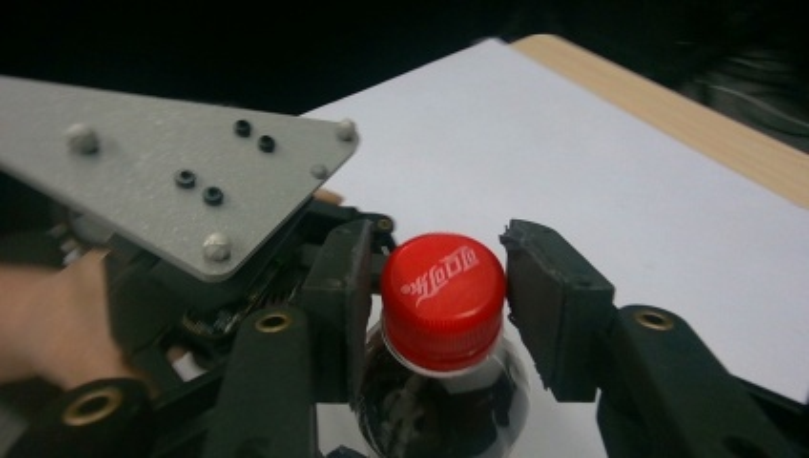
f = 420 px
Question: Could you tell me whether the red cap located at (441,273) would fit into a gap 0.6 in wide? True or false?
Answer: false

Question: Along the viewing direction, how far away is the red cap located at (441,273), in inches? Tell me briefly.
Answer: I'd say 4.5 in.

